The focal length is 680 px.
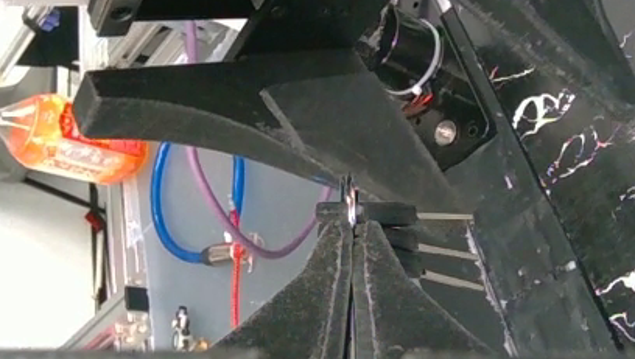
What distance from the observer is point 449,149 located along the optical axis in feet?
1.678

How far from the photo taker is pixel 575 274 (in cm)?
41.8

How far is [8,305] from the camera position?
244.1cm

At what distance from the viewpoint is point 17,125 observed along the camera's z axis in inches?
32.44

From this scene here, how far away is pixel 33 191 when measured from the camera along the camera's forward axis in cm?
266.1

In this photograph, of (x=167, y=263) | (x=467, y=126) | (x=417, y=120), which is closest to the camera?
(x=467, y=126)

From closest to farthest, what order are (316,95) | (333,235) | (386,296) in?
(386,296) → (333,235) → (316,95)

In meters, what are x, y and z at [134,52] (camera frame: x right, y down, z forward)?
(-0.265, -0.188, 0.997)

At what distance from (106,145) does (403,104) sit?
1.494 feet

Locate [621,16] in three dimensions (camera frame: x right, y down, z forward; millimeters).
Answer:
(200, -107, 425)

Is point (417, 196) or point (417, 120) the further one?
point (417, 120)

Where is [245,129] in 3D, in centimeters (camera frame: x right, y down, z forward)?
(-2.0, -1.5, 19.7)

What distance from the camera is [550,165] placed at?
0.445 metres

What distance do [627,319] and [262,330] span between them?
1.176 ft

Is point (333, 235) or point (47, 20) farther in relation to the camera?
point (47, 20)

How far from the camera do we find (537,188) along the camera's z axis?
0.453 metres

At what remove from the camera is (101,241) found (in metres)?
2.759

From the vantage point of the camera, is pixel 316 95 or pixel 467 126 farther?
pixel 467 126

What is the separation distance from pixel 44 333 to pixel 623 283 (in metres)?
2.433

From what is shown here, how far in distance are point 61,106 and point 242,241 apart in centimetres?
33.6

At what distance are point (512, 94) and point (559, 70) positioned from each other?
0.338 m

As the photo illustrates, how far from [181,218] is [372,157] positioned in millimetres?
618

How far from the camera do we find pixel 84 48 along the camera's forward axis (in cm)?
109.3
